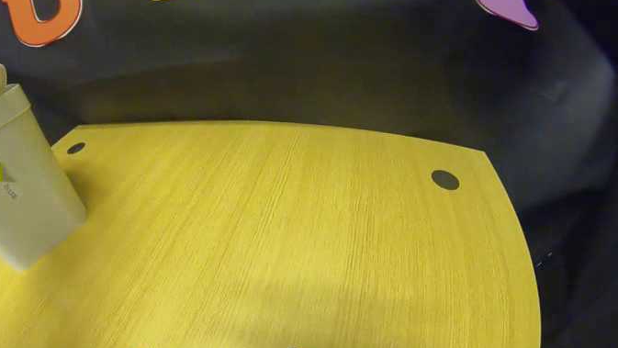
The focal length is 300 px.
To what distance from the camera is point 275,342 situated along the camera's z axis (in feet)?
0.864

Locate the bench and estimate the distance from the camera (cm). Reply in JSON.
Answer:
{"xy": [270, 255], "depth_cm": 35.6}

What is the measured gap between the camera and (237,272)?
33.3 cm

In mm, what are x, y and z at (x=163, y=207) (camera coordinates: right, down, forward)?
(-229, 56, 418)

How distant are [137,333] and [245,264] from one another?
170mm

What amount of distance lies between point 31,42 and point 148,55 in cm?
36.4

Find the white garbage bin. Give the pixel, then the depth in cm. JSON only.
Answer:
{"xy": [3, 182], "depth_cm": 23.2}

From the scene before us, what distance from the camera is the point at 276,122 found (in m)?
0.611

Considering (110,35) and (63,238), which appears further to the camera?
(110,35)

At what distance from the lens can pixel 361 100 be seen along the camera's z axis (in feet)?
1.783

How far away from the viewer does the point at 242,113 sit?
0.599m

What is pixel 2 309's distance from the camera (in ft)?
0.706

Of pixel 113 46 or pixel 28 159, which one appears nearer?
pixel 28 159

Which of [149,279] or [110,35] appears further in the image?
[110,35]

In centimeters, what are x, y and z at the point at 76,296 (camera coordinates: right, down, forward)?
(-31.3, 18.5, 27.2)

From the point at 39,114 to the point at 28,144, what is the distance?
456 mm

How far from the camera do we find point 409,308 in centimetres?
30.5

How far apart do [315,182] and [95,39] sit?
0.570 metres

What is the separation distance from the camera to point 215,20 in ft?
1.432
